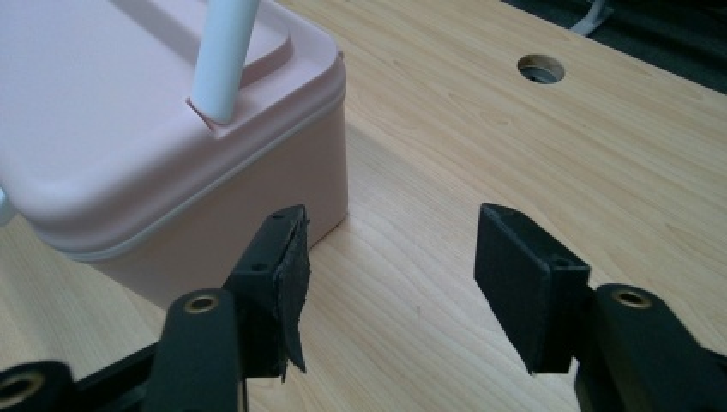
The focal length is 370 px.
1. How much more remote from the camera is the point at (655, 31) than the point at (271, 157) (cm)? Use a full sentence.
The depth of the point at (655, 31) minus the depth of the point at (271, 157) comes out to 130.9 centimeters.
2. How much more remote from the camera is the point at (38, 349) than the point at (335, 114) (cm)? Use a full sentence.
The depth of the point at (38, 349) minus the depth of the point at (335, 114) comes out to 5.4 centimeters.
3. How much more remote from the camera is the point at (371, 83) than the point at (167, 81) (cm)? Use a full sentence.
The depth of the point at (371, 83) minus the depth of the point at (167, 81) comes out to 23.1 centimeters.
4. Can you tell if the point at (703, 141) is more than 20 centimeters away from the camera?
yep
5. Based on this photo, what's the distance between the point at (371, 83) and the point at (271, 157) (cm)? Use a full sentence.
As the crow flies, the point at (371, 83) to the point at (271, 157) is 24.0 centimeters.
